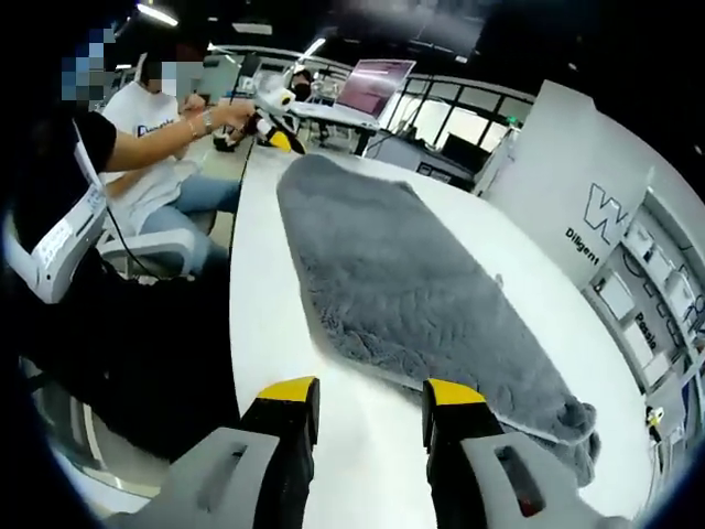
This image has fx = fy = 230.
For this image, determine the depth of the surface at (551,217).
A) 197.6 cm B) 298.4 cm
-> A)
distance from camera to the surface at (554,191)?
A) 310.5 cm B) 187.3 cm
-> B)
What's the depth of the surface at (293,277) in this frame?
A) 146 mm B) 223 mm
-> B)
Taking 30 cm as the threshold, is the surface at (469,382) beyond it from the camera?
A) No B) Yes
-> A)
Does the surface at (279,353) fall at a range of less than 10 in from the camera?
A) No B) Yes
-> B)
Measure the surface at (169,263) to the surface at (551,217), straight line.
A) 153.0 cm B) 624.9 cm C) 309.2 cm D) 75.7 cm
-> C)
